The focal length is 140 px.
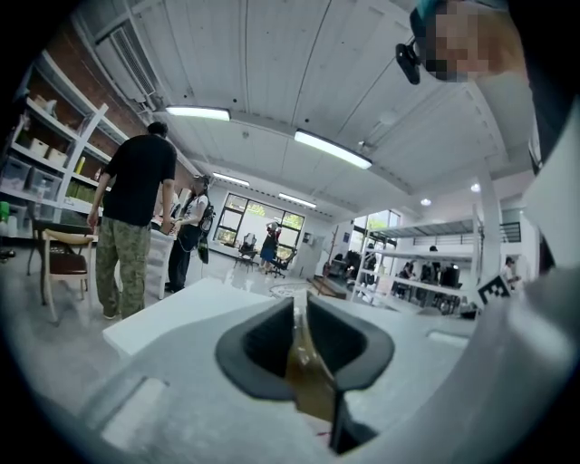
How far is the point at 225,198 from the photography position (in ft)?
15.704

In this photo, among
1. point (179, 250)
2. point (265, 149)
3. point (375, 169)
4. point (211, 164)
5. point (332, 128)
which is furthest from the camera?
point (211, 164)

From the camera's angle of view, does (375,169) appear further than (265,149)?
No

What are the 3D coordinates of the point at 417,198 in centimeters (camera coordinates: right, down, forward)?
(281.8, -78.0, 247.6)

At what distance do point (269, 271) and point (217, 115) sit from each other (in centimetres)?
415.4

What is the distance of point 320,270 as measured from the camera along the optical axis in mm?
5145

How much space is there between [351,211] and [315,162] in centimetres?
216.3

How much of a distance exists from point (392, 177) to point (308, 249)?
3.635 m

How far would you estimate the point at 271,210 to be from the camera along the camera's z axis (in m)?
5.081

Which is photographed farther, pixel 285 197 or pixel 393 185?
pixel 285 197

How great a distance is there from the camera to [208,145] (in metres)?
2.795

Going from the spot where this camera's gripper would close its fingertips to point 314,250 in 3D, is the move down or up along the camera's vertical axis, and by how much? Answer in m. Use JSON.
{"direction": "down", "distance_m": 0.662}

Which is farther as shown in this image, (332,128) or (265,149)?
(265,149)

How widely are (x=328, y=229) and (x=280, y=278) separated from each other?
269.5 centimetres

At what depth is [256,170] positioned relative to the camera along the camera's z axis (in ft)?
12.094

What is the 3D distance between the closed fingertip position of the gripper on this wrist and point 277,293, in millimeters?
1729

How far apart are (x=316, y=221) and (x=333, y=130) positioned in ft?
12.374

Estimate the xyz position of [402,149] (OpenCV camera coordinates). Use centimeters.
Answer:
(173.3, -131.4, 165.7)

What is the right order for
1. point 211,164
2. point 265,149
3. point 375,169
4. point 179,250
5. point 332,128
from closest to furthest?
point 179,250 < point 332,128 < point 375,169 < point 265,149 < point 211,164

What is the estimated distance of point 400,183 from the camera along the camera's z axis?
229.6 cm

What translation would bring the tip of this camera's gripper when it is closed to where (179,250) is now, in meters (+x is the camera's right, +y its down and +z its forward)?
(-1.498, 0.190, 1.360)

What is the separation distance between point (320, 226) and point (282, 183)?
2393 millimetres

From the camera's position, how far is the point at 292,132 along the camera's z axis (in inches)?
75.03

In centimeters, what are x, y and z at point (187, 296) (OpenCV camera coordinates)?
(-43.9, 26.6, 44.5)

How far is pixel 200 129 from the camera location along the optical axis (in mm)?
2226

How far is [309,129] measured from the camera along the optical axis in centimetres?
191.8

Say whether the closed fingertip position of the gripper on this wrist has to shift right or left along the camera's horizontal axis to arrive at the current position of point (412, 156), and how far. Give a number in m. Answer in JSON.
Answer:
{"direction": "right", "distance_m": 1.941}
